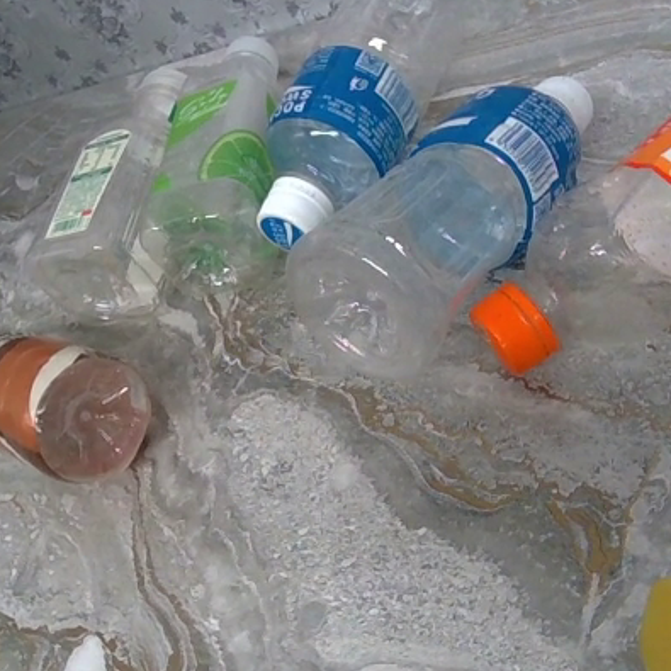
Suppose someone at the camera is told the brown bottle at (63, 406) is rightward of the blue-labelled bottle at (381, 279). Were they told the truth?
Options: no | yes
no
If the gripper moved sideways into the brown bottle at (63, 406), which side of the gripper, left or right, would trail behind the contact, as the camera sees it?
Options: left | right
right
